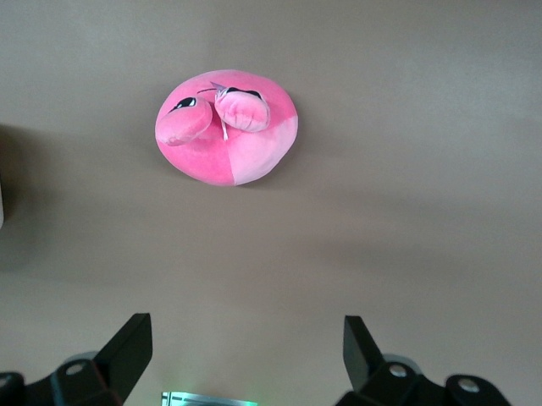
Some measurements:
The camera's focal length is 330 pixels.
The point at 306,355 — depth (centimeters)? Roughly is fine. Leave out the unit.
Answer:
63
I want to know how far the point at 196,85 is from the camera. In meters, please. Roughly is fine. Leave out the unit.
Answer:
0.38
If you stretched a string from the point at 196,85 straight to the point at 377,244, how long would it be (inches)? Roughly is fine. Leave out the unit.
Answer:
15
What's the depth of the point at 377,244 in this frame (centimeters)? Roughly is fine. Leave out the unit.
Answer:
56
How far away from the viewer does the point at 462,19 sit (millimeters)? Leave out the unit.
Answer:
461
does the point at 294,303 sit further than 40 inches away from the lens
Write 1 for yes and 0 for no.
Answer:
0
